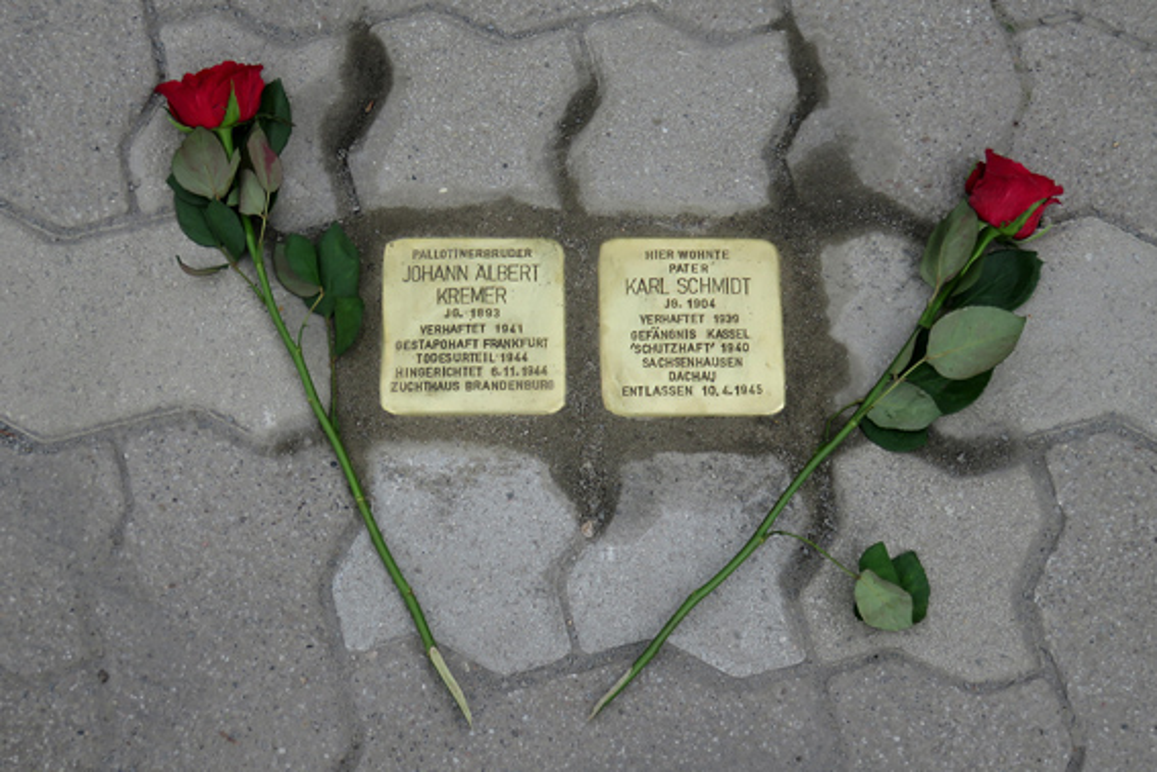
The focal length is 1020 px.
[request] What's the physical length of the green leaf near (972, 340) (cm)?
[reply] 5
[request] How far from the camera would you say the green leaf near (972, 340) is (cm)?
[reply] 51
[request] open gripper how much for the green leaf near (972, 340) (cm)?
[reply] 3
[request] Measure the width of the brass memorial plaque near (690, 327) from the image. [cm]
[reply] 11
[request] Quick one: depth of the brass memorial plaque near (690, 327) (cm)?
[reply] 56
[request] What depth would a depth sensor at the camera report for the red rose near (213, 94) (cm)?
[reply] 52
